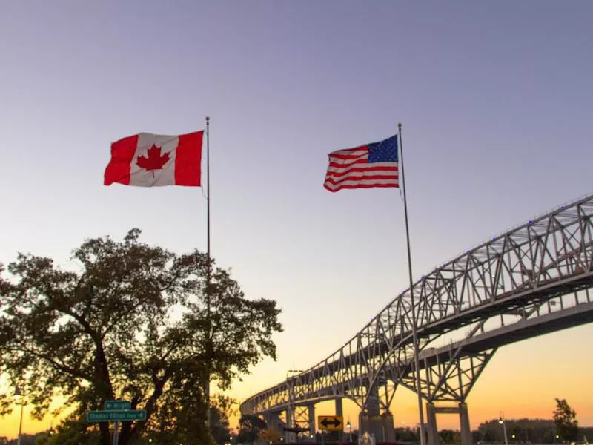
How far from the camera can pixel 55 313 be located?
1239 inches

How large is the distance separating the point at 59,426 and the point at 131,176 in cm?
1271

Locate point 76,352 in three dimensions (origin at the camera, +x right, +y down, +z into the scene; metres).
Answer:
(-10.73, 6.35, 31.44)

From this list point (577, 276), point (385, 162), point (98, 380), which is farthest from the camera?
point (577, 276)

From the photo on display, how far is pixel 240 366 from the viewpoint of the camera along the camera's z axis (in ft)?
108

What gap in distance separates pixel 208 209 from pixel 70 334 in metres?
9.40

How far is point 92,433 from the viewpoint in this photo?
98.5 ft

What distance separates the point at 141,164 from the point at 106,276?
6.05 meters

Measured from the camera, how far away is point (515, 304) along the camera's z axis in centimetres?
7038

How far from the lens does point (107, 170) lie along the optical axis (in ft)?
109

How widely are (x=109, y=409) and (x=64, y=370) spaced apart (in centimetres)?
925

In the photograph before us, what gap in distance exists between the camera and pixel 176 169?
109 ft

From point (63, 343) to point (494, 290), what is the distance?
5219cm

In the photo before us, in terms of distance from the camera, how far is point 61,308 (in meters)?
31.1

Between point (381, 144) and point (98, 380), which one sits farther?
point (381, 144)

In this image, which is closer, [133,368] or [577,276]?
[133,368]

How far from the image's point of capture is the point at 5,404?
98.2 ft

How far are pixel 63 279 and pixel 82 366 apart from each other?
14.3 ft

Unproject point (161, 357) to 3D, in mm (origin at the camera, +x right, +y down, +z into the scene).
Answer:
(-6664, 6664, 31719)

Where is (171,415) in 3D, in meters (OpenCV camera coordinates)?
(-5.98, 9.25, 30.83)

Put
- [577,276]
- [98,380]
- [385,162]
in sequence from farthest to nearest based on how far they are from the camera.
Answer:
[577,276] → [385,162] → [98,380]

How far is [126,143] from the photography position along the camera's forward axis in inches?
1319

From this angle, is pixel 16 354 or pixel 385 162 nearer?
pixel 16 354
